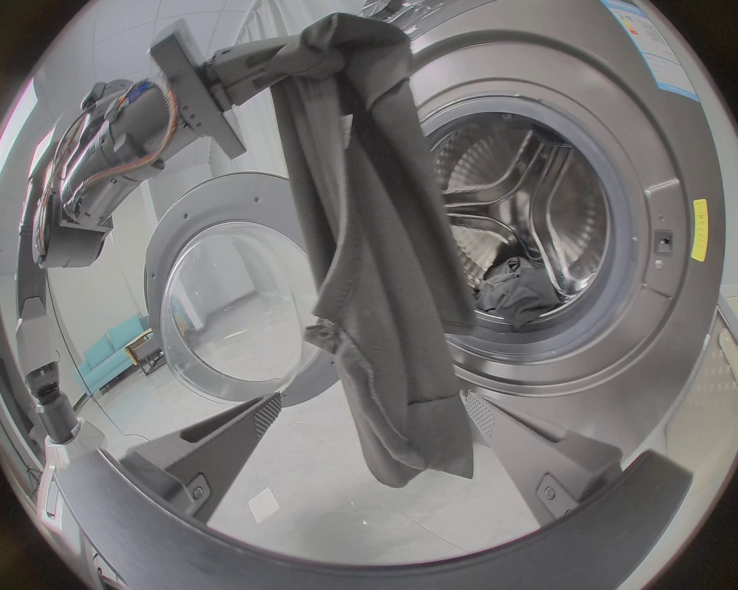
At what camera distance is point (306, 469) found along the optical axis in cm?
43.2

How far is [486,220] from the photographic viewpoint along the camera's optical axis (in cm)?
42.9

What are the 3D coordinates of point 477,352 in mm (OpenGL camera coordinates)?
(166, -89, -278)

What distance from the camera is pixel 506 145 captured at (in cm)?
31.6

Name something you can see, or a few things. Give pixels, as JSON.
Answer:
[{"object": "garment", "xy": [385, 269]}]

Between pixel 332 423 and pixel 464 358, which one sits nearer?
pixel 464 358

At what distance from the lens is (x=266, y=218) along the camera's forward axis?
10.84 inches

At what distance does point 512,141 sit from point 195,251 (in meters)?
0.643

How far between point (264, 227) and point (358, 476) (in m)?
0.587

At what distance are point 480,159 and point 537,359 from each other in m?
0.430

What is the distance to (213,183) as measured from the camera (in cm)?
24.0

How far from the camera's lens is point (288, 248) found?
0.294m

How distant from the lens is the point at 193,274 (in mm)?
262

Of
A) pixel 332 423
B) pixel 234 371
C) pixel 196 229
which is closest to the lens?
pixel 196 229

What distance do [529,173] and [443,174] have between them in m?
0.217

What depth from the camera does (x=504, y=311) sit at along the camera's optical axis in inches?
11.48

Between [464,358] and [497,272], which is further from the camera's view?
[497,272]

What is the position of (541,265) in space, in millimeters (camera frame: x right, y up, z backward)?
(383, 65, -360)
